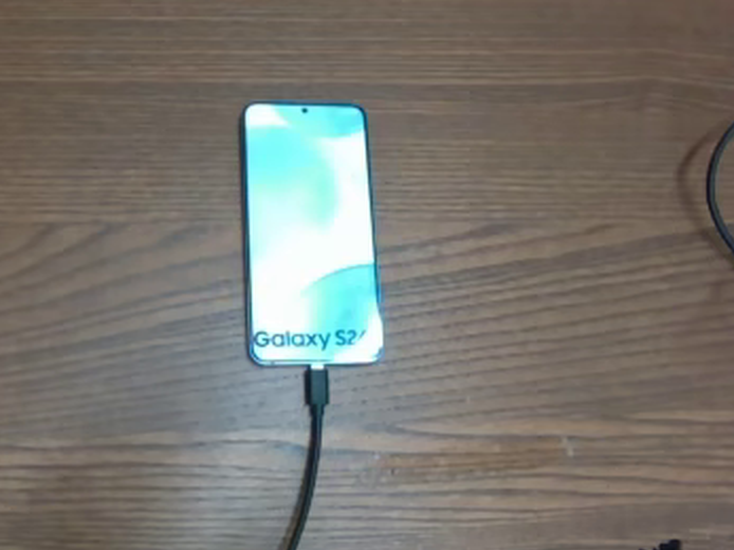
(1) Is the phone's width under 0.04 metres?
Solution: No
